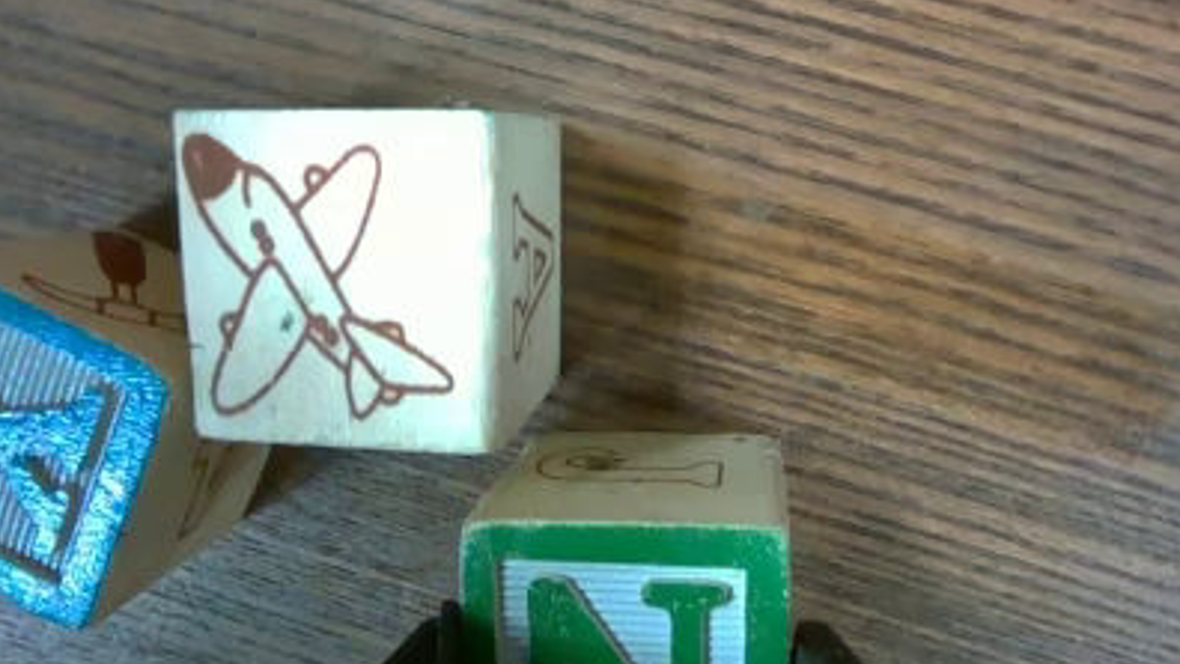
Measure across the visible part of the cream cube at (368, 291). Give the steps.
Real span: about 2.9 cm
Endpoints: (368, 111), (368, 445)
Span in pixels = 445 - 111 = 334 px
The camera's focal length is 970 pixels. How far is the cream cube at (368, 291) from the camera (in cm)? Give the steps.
Distance = focal length * real span / span in pixels = 970 * 2.9 / 334 = 8.4 cm
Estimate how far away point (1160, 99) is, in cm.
10.2
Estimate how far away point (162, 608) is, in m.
0.127
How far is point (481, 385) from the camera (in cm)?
8.4
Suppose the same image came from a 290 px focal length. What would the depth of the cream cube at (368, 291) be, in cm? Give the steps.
Distance = focal length * real span / span in pixels = 290 * 2.9 / 334 = 2.5 cm
